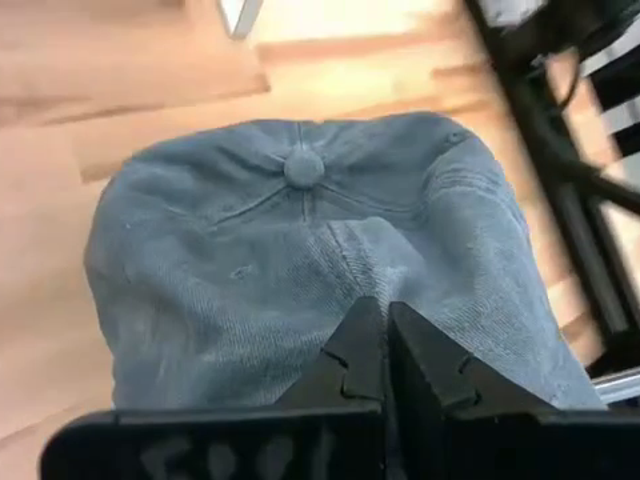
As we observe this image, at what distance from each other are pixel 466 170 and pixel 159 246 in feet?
0.360

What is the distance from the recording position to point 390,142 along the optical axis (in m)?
0.170

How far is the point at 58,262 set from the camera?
0.953 ft

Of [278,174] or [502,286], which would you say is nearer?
[502,286]

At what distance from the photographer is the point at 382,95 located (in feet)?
1.464

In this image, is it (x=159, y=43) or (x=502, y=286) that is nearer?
(x=502, y=286)

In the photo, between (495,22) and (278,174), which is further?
(495,22)

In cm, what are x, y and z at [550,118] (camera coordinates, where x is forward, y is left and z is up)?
(54.1, -30.0, 15.9)

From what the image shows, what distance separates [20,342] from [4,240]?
0.209 ft

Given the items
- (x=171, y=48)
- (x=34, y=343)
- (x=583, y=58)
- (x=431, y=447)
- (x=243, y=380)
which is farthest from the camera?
(x=583, y=58)

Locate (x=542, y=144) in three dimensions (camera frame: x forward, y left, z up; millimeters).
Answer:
(525, -280, 120)

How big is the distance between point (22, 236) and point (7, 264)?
19 mm

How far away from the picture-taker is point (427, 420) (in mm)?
68

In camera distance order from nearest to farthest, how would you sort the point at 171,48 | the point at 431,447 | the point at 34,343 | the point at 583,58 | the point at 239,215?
the point at 431,447 → the point at 239,215 → the point at 34,343 → the point at 171,48 → the point at 583,58

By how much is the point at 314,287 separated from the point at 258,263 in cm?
2.4

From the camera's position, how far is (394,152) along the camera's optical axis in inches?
6.62

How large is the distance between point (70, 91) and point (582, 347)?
23.31 inches

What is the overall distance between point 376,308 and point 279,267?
0.046 m

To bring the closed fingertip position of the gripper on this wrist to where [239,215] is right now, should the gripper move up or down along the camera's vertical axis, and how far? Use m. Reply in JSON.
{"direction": "up", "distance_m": 0.029}

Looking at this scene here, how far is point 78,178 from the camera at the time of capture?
304mm

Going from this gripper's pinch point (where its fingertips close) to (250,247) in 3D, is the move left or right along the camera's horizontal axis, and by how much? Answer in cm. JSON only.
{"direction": "left", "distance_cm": 4.1}

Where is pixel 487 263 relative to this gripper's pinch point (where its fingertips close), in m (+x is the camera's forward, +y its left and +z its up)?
(0.014, -0.031, 0.013)

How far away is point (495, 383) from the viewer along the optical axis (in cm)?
6.3

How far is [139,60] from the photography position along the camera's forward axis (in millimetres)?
336

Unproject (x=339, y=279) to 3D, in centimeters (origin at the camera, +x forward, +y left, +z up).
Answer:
(12.5, -0.6, -1.1)

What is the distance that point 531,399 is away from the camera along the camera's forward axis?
0.058m

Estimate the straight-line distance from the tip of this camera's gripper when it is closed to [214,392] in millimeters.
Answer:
50
